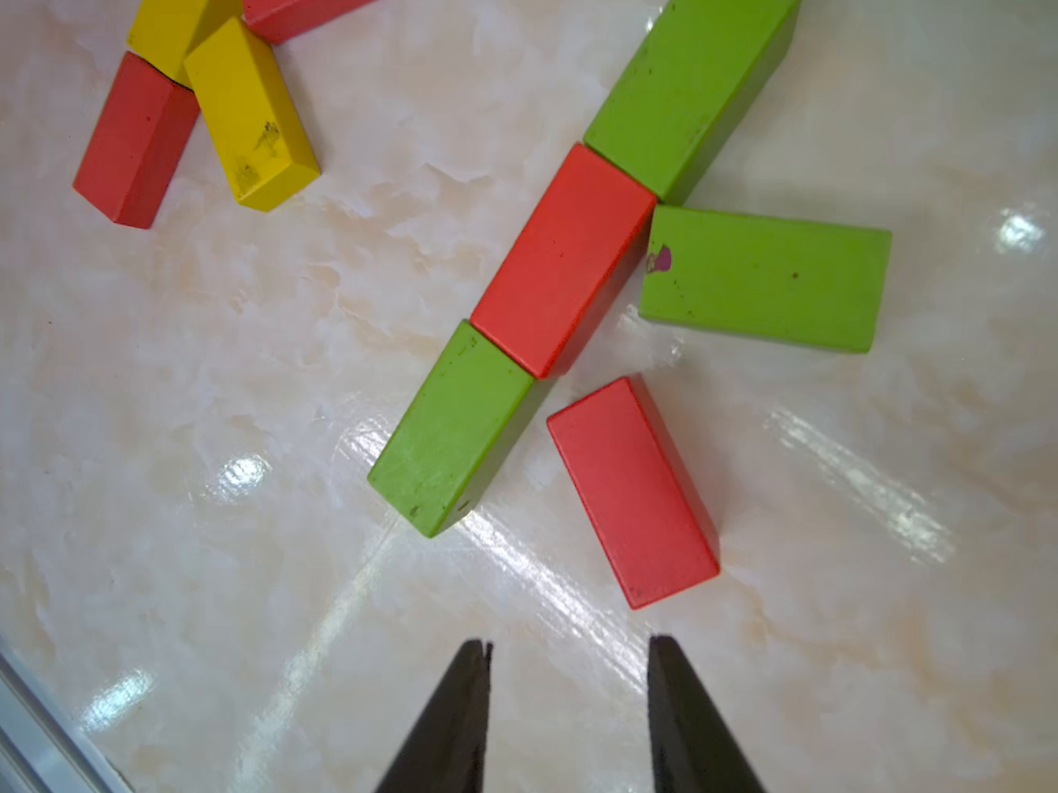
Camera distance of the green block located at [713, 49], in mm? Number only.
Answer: 153
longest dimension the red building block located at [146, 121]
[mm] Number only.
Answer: 62
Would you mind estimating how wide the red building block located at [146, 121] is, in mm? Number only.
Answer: 37
